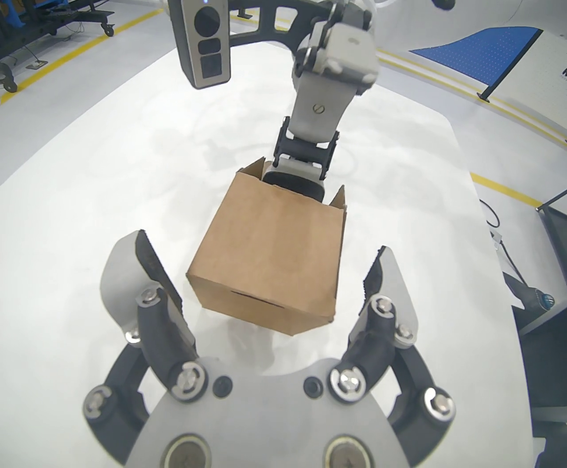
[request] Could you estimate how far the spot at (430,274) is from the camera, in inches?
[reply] Close to 9.4 in.
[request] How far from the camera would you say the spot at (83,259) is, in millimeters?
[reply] Depth: 171 mm.
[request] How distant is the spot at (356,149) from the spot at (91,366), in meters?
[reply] Just about 0.394 m.
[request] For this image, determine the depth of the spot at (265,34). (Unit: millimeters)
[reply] Roughly 169 mm from the viewpoint.
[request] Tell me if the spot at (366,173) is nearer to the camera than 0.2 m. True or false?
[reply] False
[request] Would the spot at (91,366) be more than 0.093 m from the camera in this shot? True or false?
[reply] True
